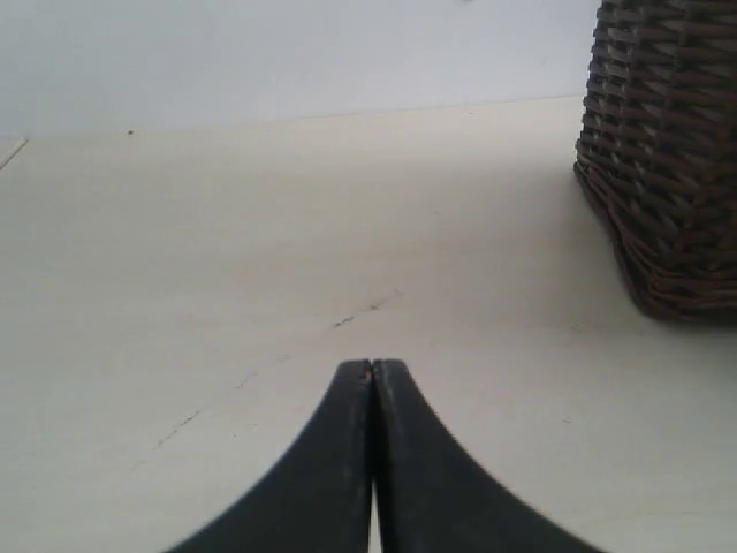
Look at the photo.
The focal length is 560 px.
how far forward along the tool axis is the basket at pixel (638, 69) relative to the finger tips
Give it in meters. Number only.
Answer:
0.301
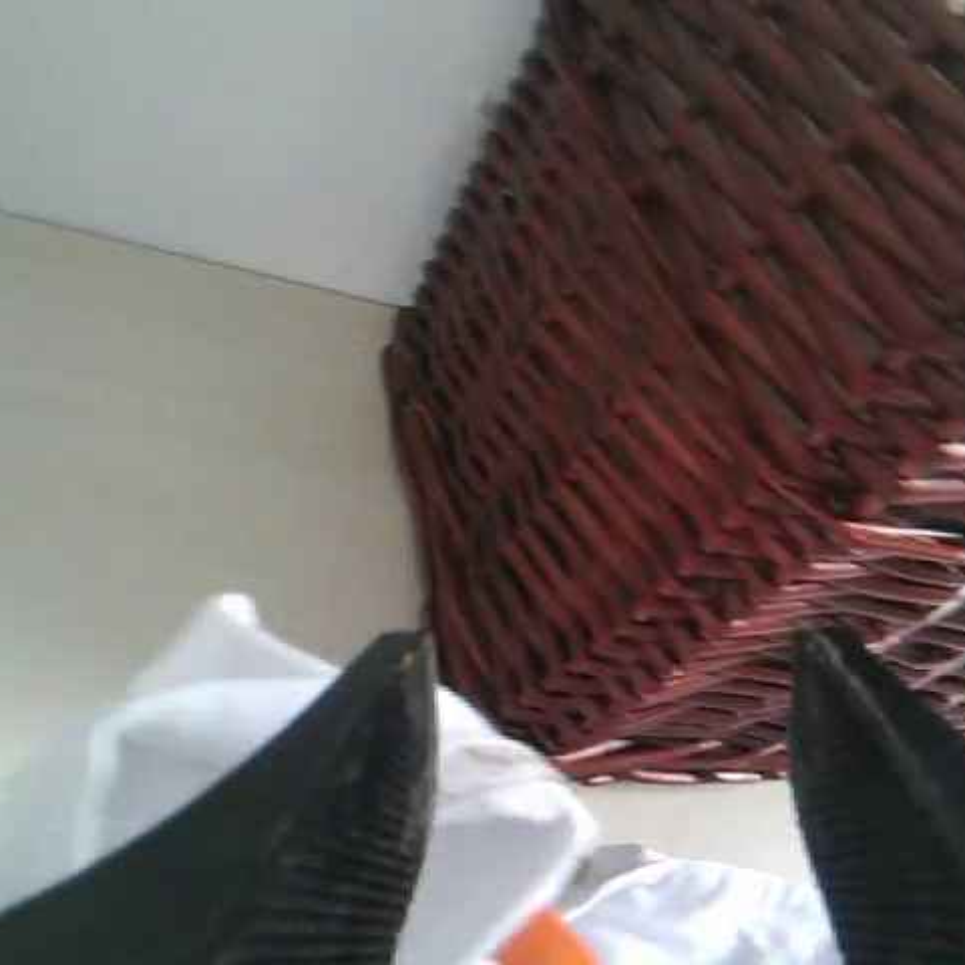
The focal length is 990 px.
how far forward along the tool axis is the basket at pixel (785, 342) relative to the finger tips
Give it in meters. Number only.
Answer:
0.128
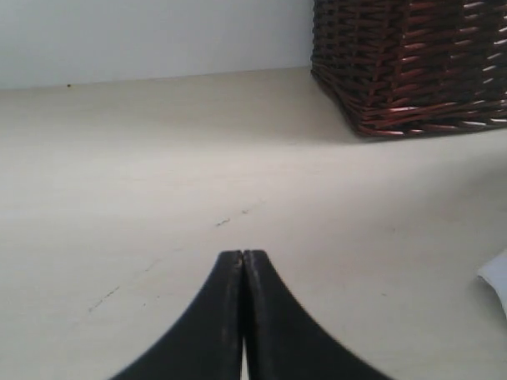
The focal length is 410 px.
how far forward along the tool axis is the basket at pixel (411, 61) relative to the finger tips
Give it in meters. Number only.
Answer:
0.330
